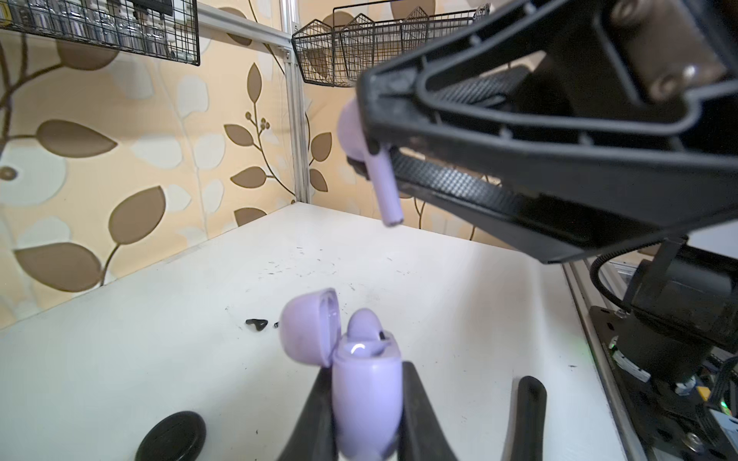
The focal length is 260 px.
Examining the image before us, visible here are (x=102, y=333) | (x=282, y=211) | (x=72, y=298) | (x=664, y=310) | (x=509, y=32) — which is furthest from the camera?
(x=282, y=211)

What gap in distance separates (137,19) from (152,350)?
0.374m

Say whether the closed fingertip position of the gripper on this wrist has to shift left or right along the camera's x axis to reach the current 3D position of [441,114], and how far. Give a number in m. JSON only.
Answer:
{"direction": "right", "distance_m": 0.017}

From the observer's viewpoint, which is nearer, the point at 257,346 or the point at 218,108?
the point at 257,346

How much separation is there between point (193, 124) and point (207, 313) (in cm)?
37.9

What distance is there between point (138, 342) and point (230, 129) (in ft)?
1.487

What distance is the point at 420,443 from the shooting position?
6.1 centimetres

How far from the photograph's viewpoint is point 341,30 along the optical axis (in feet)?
1.947

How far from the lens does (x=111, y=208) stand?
1.449 feet

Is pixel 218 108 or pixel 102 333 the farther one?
pixel 218 108

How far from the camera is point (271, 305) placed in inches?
15.41

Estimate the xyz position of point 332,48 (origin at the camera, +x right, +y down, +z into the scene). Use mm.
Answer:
(-84, -401, 607)

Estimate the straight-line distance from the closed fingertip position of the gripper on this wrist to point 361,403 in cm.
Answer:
3.1

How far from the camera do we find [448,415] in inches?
10.19

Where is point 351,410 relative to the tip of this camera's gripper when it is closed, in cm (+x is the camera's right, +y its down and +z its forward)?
(-0.4, -0.8, -2.9)

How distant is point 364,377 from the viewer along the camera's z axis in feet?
0.216

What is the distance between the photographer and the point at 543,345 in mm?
339

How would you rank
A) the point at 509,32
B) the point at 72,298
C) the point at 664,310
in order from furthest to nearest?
the point at 72,298 → the point at 664,310 → the point at 509,32

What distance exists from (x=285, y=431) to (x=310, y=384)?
0.047 metres

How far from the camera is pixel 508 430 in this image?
9.75 inches

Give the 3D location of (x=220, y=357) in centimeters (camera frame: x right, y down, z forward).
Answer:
(-18.0, 14.3, 31.1)

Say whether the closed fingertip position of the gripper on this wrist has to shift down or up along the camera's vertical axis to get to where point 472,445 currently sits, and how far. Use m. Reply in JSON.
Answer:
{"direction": "down", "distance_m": 0.134}

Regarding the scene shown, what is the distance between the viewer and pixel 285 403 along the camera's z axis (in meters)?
0.264

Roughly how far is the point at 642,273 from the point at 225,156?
2.431 feet

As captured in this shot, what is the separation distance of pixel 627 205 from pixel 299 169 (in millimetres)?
833

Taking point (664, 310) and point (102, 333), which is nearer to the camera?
point (664, 310)

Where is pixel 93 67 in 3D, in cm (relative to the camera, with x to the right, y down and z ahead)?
(-41.9, -23.3, 39.2)
